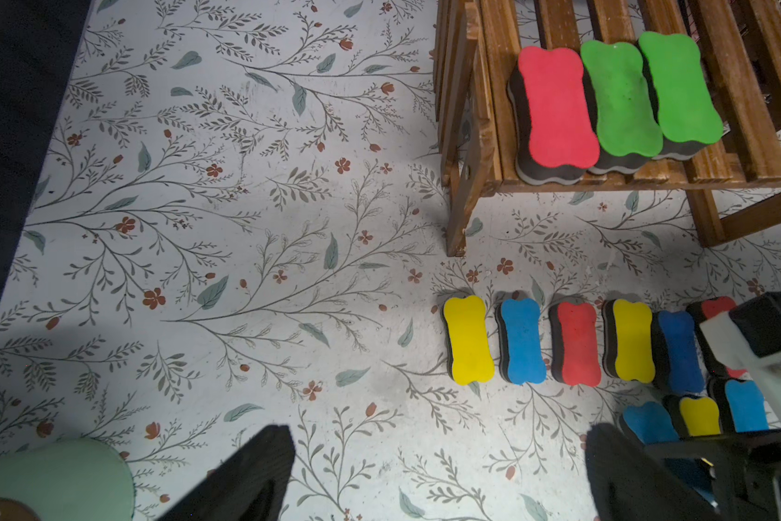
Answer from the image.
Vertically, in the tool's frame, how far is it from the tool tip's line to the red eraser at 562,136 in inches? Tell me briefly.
2.7 inches up in the tool frame.
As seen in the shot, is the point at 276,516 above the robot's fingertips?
No.
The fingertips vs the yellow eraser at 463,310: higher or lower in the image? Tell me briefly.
In the image, the fingertips appear lower than the yellow eraser at 463,310.
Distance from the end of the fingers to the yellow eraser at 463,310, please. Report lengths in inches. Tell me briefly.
Estimated at 7.5 inches.
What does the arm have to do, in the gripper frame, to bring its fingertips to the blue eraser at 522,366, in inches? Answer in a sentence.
Move the gripper 3.1 inches right, 4.5 inches down and 5.8 inches forward.
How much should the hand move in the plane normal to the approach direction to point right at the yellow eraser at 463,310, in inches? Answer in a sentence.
Go 1.1 inches right and 3.0 inches down.
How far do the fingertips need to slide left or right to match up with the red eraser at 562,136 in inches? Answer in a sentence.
It comes to 2.6 inches right.
